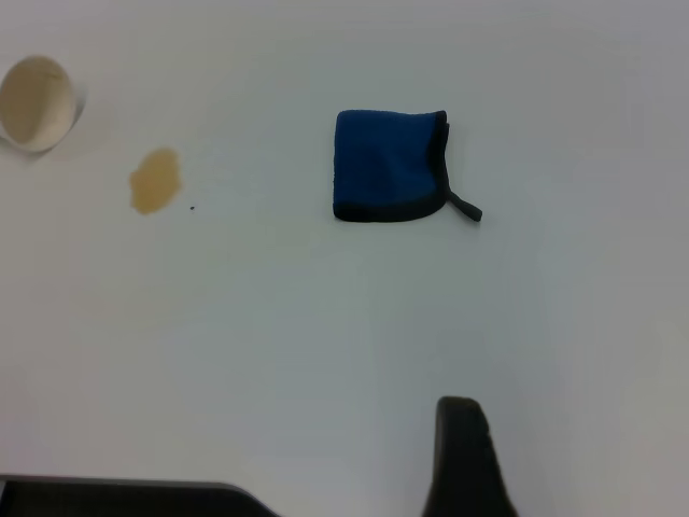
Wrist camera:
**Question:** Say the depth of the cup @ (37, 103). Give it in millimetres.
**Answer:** About 641 millimetres from the camera.

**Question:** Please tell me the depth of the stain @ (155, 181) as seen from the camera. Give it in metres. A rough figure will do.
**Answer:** The camera is 0.62 metres from the stain @ (155, 181).

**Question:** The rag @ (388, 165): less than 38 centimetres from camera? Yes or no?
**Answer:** No.

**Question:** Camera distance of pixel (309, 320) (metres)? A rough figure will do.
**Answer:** Pixel (309, 320) sits about 0.53 metres away.

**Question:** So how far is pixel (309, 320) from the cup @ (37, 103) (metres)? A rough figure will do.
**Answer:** 0.35 metres or so.

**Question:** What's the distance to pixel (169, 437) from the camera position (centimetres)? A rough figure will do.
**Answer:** Close to 48 centimetres.

